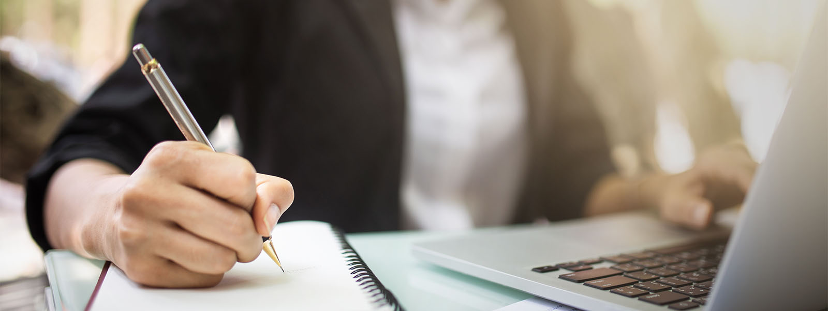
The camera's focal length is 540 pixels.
Q1. Find the depth of the silver pen. Give it in millimetres. No need to be exact. Don't use digits.
A1. two hundred sixty-two millimetres

Q2. How long is the silver pen physically in millimetres? No need to be exact. Don't use digits.
A2. one hundred thirty millimetres

Q3. how wide would u say the silver pen is
Give it in millimetres. No need to be exact. Don't use digits.
A3. nine millimetres

